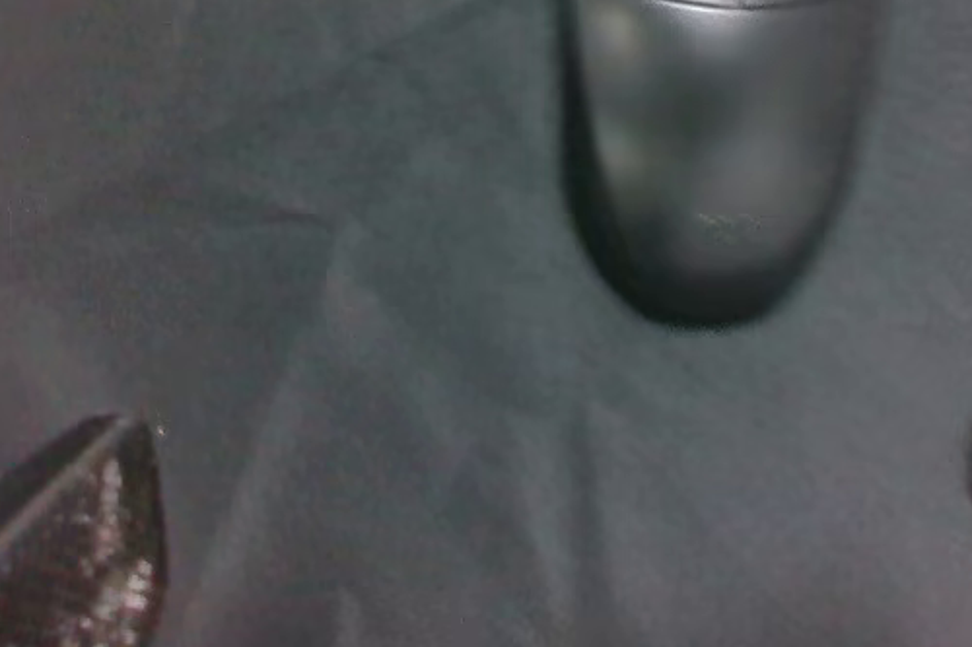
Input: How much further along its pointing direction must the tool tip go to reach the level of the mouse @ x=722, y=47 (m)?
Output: About 0.097 m
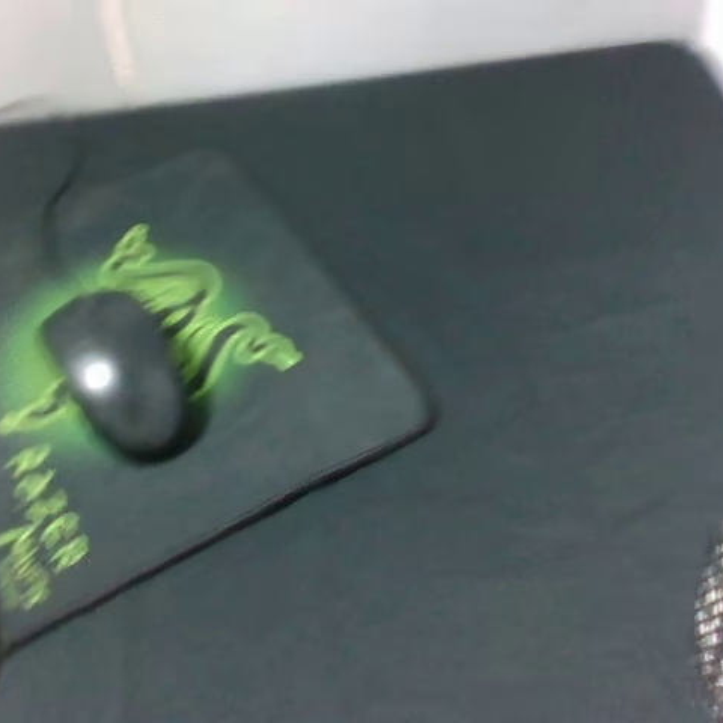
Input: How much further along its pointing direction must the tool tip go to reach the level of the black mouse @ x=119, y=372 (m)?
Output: About 0.306 m
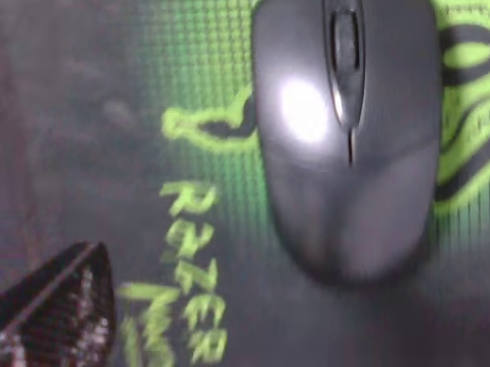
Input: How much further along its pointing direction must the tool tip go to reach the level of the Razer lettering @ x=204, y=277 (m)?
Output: About 0.091 m
